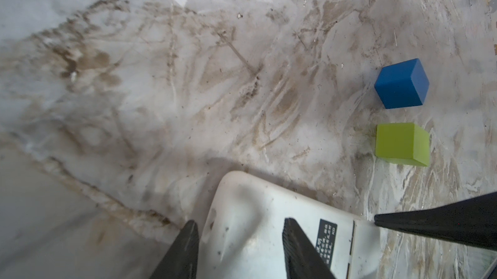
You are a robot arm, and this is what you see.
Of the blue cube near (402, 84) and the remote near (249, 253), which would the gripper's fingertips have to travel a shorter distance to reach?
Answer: the remote
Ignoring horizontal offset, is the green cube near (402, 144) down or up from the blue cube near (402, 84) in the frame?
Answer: down
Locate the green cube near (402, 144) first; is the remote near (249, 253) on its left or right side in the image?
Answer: left
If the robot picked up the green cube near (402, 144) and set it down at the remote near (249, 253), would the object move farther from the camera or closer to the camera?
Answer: closer
